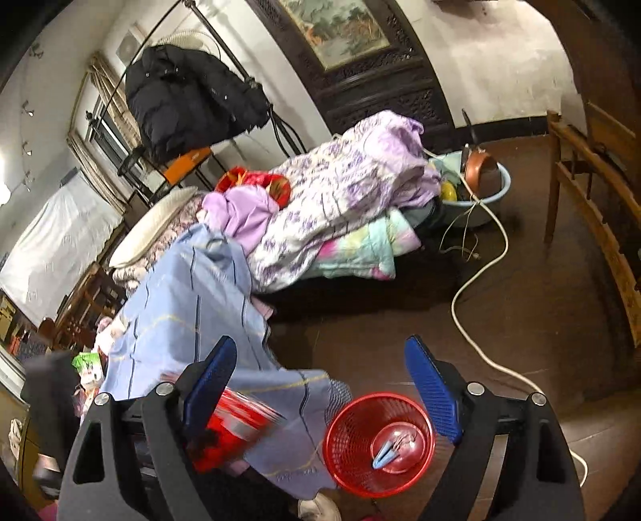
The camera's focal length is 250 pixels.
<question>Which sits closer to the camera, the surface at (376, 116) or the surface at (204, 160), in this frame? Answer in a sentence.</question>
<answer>Looking at the surface at (376, 116) and the surface at (204, 160), the camera sits closer to the surface at (376, 116).</answer>
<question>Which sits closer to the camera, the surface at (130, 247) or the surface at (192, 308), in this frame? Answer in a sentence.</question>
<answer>Looking at the surface at (130, 247) and the surface at (192, 308), the camera sits closer to the surface at (192, 308).</answer>
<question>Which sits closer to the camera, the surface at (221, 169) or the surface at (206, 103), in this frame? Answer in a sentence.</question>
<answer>Looking at the surface at (221, 169) and the surface at (206, 103), the camera sits closer to the surface at (206, 103).</answer>
